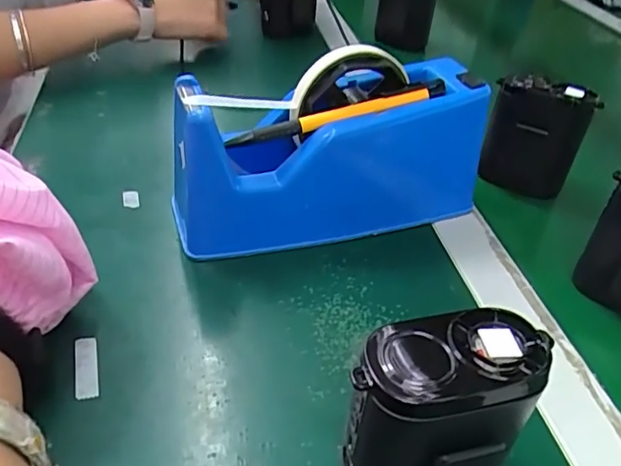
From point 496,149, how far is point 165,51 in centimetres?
39.1

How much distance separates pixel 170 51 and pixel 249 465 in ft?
1.685

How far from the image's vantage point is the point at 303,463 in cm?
24.1

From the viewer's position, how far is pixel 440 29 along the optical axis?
4.048 ft

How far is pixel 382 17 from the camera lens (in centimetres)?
71.2

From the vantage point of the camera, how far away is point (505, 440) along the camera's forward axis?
0.190 meters

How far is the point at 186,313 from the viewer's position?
310 millimetres

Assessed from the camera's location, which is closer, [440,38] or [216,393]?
[216,393]

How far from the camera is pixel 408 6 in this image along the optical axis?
26.47 inches

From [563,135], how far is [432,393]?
0.972 ft

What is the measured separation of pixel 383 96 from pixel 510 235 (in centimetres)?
17.9

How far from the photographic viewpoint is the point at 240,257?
1.136 feet

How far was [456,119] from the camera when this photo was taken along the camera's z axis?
358mm

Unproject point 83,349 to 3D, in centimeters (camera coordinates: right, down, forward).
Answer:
(-11.6, 5.9, 27.7)

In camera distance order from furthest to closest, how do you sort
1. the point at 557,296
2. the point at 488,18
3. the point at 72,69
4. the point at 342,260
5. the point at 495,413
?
the point at 488,18 → the point at 72,69 → the point at 557,296 → the point at 342,260 → the point at 495,413

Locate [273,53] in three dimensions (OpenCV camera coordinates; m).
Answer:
(-0.049, -0.239, 0.727)

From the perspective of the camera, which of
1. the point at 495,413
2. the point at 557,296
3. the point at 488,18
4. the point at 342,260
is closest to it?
the point at 495,413

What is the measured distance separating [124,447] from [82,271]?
0.299 feet

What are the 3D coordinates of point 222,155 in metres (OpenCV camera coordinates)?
(-0.052, -0.046, 0.325)

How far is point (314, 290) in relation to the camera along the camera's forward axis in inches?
12.82

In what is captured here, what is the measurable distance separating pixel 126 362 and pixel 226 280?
77 mm

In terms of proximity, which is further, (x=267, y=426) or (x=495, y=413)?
(x=267, y=426)
